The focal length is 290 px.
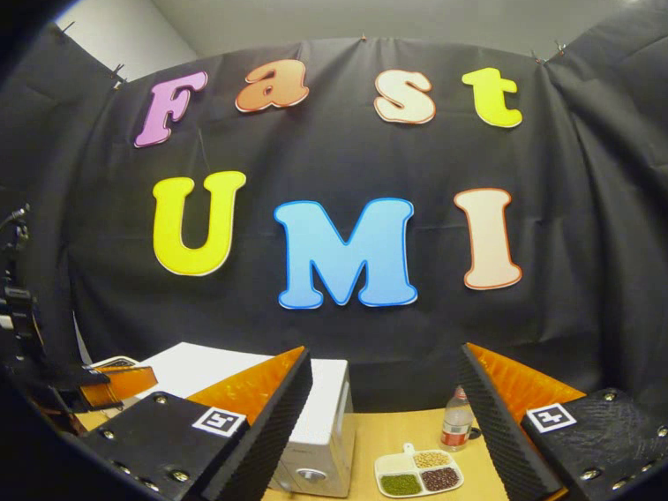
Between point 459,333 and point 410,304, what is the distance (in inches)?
6.37

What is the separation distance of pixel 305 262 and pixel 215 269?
0.235m

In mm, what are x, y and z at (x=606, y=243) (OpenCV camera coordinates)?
(705, -4, 479)

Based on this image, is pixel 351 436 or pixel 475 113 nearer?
pixel 351 436

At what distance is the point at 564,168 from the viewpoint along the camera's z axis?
579 millimetres

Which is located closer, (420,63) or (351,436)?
(351,436)

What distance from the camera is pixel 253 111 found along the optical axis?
0.683 m

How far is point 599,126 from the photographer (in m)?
0.443

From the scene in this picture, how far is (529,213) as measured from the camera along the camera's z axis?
0.632 meters

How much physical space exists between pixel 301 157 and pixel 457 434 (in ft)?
2.644

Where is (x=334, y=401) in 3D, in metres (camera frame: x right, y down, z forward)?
(-0.009, 0.266, 0.381)

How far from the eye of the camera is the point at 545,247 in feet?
2.014

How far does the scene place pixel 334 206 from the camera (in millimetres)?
685

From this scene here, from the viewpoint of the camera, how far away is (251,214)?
69.1 cm

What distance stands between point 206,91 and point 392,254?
2.640ft

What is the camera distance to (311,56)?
2.242 feet

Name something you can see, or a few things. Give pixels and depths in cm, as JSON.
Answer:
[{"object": "microwave", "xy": [325, 429], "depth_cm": 29.8}, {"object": "small plastic bottle", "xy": [457, 421], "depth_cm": 40.5}]
